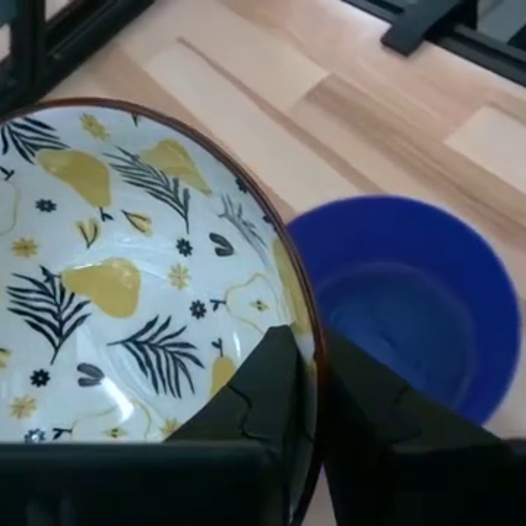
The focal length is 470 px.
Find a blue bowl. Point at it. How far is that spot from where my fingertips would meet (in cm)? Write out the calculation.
Where the fingertips would meet: at (305, 350), depth: about 11.0 cm
Blue bowl: at (406, 271), depth: about 23.9 cm
Forward = object depth - fingertip depth = 23.9 - 11.0 = 12.9 cm
Right of the fingertips: about 6.3 cm
Down from the fingertips: about -1.8 cm
Distance = sqrt(forward^2 + right^2 + down^2) = sqrt(12.9^2 + 6.3^2 + (-1.8)^2) = 14.5 cm
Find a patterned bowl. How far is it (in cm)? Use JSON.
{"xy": [94, 279], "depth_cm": 14.6}
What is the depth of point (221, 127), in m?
0.345
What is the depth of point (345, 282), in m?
0.250
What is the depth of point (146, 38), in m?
0.434
